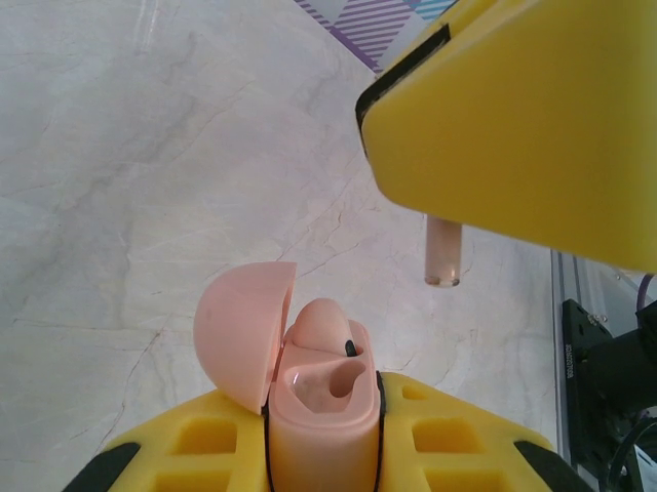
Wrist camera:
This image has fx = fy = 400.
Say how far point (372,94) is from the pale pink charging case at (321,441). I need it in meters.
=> The real-world distance between point (372,94) and the pale pink charging case at (321,441) is approximately 0.060 metres.
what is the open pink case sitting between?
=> the yellow gripper fingers
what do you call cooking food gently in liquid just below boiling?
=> simmering
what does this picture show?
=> two yellow grippers over a marble-look surface, one of them holding an open pink earbud case.
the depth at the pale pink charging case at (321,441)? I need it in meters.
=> The camera sees the pale pink charging case at (321,441) at a depth of 0.061 metres.
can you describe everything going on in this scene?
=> a yellow gripper at the bottom is holding an open pale pink earbud case with one earbud inside and one slot empty. another yellow gripper comes in from the upper right, with a small pinkish stem sticking out below it. behind them is a pale marble-look surface, with a patterned purple and white piece at the top and some dark equipment on the right.
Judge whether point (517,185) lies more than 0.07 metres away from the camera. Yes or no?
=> No
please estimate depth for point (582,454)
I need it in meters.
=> The range from the camera to point (582,454) is 0.313 metres.
